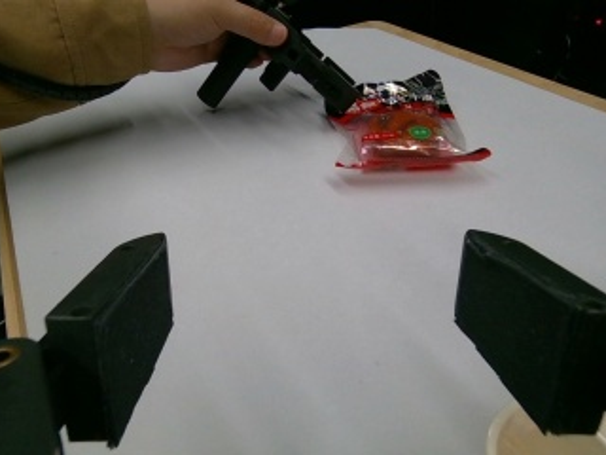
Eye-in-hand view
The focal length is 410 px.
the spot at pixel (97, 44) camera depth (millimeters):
302
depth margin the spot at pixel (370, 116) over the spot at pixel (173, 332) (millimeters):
148
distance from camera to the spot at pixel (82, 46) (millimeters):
297
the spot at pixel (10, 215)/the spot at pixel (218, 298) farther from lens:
spot at pixel (10, 215)
